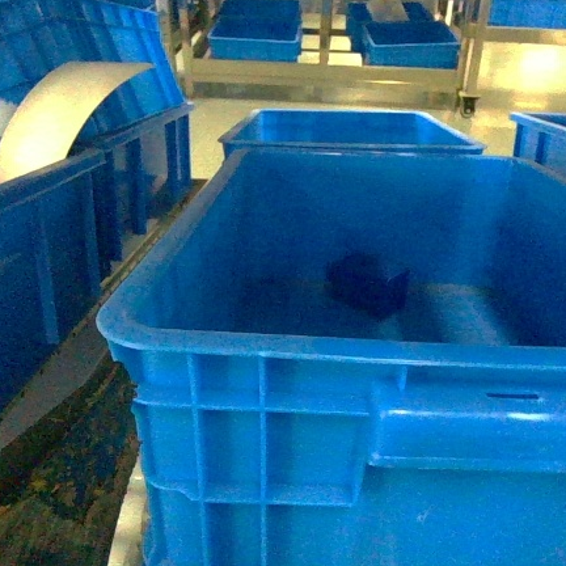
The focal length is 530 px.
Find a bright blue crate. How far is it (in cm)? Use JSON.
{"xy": [319, 130], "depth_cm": 99.7}
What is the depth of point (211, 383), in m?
0.198
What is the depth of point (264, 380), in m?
0.191
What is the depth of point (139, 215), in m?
0.724
